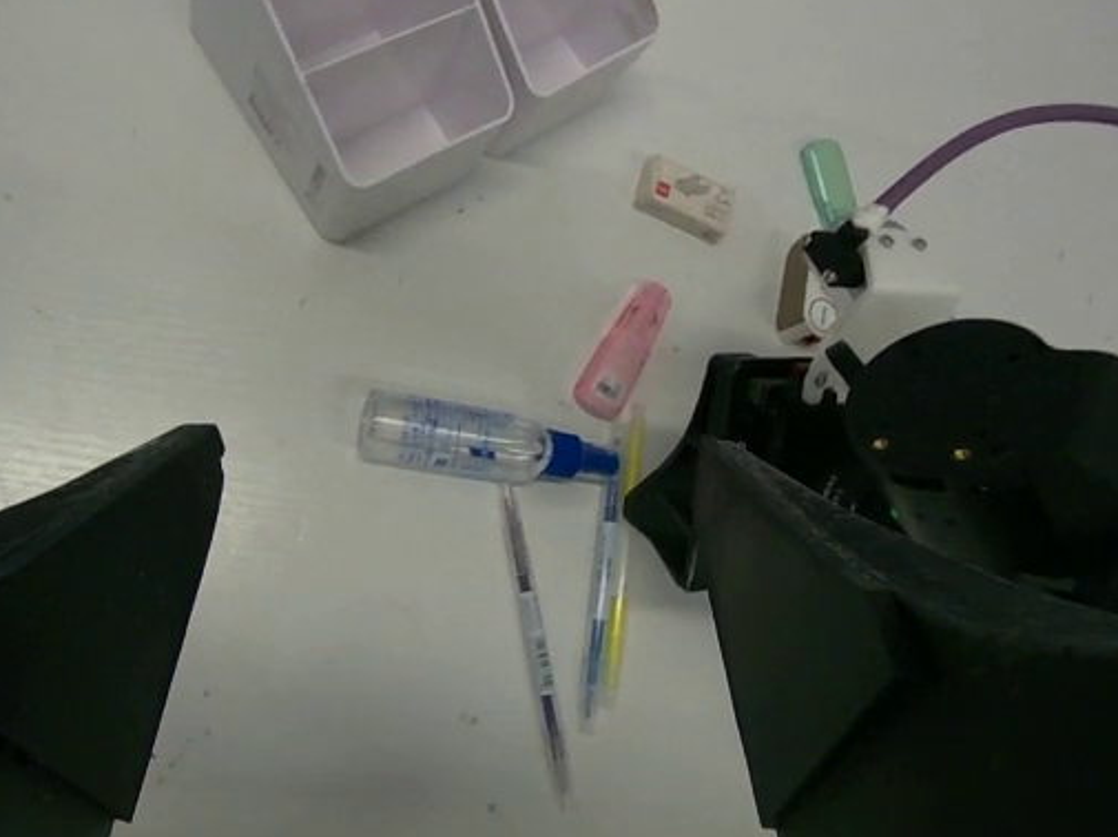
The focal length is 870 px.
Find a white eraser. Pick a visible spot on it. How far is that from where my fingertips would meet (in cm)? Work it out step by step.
Where the fingertips would meet: pixel (451, 450), depth ≈ 14.9 cm
White eraser: pixel (685, 198), depth ≈ 49.6 cm
Ahead = object depth - fingertip depth = 49.6 - 14.9 = 34.7 cm
Right of the fingertips ≈ 11.9 cm
Down from the fingertips ≈ -10.5 cm
Distance = √(ahead² + right² + down²) = √(34.7² + 11.9² + (-10.5)²) = 38.2 cm
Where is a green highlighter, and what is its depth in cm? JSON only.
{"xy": [824, 180], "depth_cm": 54.3}
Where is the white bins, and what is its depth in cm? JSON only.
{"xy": [379, 14], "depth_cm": 44.9}
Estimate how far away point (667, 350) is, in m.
0.48
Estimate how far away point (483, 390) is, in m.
0.44
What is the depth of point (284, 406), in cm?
40.9
